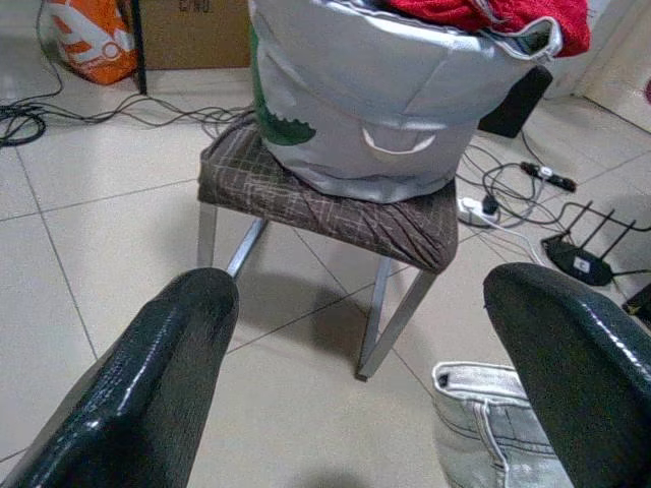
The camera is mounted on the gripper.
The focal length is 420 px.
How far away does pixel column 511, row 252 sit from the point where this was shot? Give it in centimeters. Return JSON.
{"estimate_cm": 130.2}
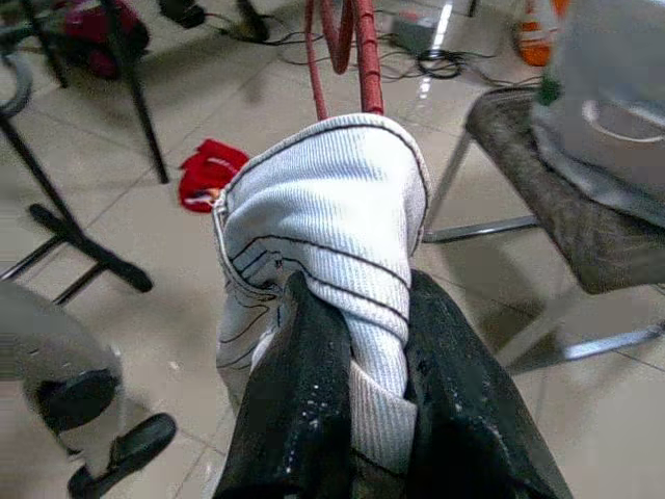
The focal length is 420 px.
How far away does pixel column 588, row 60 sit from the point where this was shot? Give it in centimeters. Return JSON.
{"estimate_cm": 53.4}
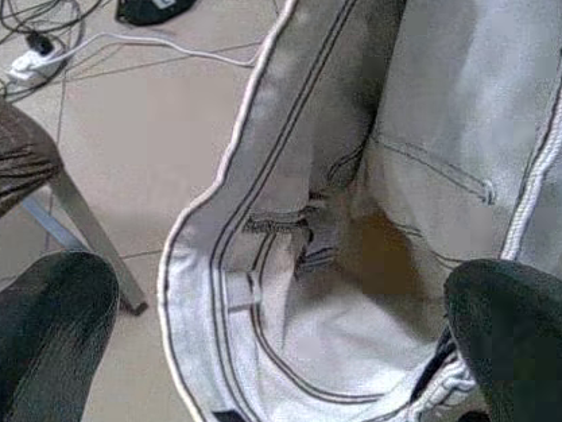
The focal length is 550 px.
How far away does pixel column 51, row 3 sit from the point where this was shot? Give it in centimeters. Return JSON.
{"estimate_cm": 148.9}
